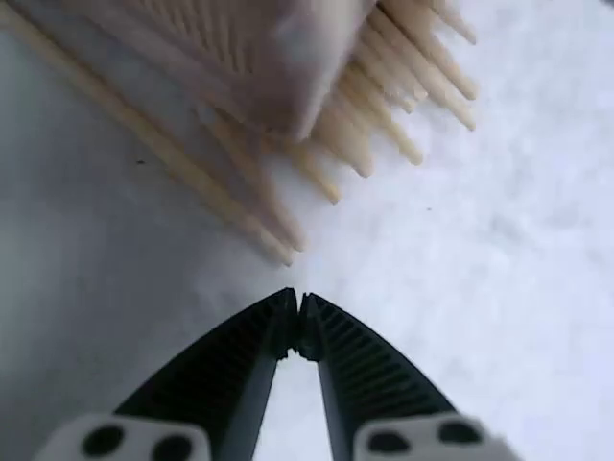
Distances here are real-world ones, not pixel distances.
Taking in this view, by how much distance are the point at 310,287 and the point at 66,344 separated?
0.253 ft

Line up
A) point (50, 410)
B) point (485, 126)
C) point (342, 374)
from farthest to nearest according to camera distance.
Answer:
point (485, 126) → point (50, 410) → point (342, 374)

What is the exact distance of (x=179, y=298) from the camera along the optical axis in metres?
0.140

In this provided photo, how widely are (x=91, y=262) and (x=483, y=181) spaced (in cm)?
14.5

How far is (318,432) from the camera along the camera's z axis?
15.5cm

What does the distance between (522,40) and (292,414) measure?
17.2 cm

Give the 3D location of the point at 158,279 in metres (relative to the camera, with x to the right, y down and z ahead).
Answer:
(-0.050, 0.015, 0.138)

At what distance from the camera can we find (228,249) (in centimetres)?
14.5

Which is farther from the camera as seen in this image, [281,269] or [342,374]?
[281,269]

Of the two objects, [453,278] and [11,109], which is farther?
[453,278]

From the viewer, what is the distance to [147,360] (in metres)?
0.137

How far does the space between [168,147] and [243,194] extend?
27 millimetres

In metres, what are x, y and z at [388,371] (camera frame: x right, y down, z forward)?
(0.015, 0.030, 0.093)

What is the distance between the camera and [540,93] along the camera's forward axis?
0.592 feet

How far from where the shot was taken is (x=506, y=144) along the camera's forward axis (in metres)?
0.178

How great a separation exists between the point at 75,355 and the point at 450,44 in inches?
6.71

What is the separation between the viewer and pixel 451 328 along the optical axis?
0.172 metres

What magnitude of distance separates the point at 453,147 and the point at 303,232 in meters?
0.070

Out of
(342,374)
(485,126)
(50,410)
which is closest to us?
(342,374)

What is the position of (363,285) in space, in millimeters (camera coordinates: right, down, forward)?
(17, 20, 159)

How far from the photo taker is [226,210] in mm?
141

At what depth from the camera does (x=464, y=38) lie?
0.171m
